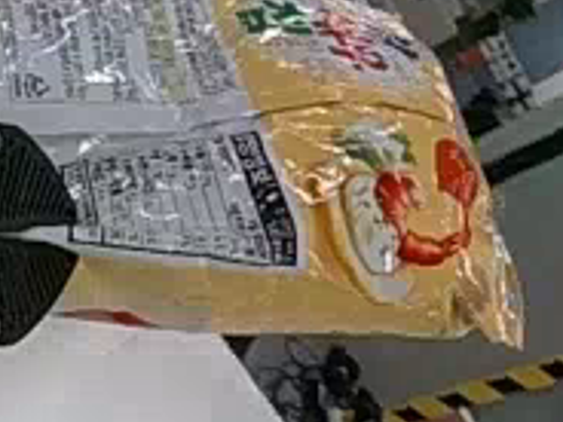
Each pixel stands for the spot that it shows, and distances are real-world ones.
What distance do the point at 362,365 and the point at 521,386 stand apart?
0.553m

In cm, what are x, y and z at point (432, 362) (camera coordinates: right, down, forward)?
(53.5, 53.7, 233.1)

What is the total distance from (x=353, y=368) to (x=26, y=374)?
6.630ft

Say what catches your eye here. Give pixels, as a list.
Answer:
- yellow bag (157,65)

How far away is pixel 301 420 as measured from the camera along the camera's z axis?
6.611ft

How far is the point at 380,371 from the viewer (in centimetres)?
240.2

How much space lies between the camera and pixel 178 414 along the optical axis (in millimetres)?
525

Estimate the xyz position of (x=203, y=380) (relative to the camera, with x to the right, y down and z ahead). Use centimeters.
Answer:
(-6.7, 14.6, 56.6)

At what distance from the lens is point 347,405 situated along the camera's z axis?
2.220 metres

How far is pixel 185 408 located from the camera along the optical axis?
533 millimetres

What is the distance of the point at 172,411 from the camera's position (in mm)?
519

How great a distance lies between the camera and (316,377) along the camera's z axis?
2.208 m

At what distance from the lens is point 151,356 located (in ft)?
1.725
